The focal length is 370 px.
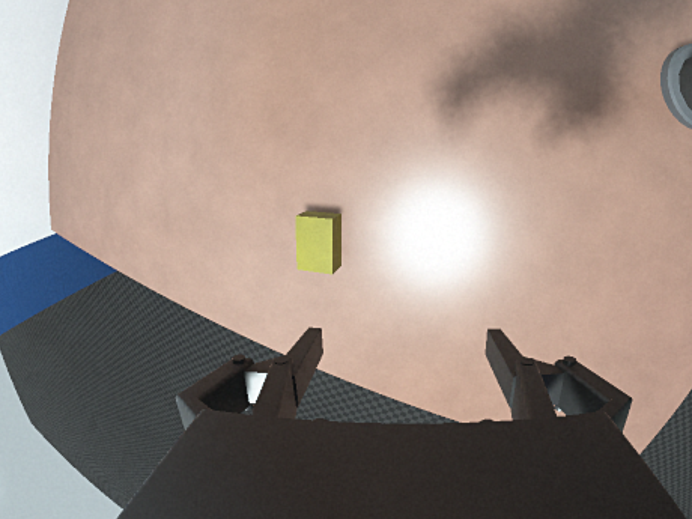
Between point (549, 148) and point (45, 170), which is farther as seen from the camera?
point (45, 170)

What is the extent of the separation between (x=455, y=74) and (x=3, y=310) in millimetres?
1576

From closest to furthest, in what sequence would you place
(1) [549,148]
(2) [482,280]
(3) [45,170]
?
(1) [549,148]
(2) [482,280]
(3) [45,170]

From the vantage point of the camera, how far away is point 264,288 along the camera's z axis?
0.471 m

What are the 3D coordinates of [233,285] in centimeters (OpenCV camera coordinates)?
(-15.1, 3.3, 48.8)

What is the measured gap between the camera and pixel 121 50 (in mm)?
442

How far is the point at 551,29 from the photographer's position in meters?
0.269

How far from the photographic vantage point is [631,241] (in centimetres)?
30.0

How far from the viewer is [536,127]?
30.5cm

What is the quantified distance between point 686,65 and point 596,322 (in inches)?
11.33

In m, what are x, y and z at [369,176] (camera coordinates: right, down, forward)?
(0.023, -0.085, 0.379)

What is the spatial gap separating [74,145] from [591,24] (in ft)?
2.534

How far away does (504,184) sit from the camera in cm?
33.3

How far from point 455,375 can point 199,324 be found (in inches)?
53.73

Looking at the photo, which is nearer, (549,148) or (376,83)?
(549,148)

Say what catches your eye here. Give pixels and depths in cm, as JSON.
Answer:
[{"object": "block", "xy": [318, 241], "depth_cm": 39.3}]

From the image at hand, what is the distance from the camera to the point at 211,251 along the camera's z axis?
19.07 inches

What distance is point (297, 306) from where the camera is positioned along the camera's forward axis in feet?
1.516
